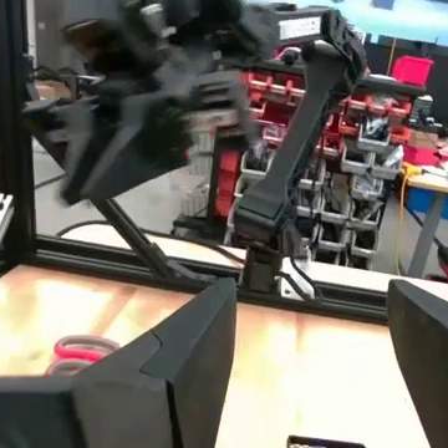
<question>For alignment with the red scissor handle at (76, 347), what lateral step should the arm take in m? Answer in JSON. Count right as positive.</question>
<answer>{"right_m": -0.223}</answer>
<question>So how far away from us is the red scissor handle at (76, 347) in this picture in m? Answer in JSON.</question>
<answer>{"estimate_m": 0.435}</answer>
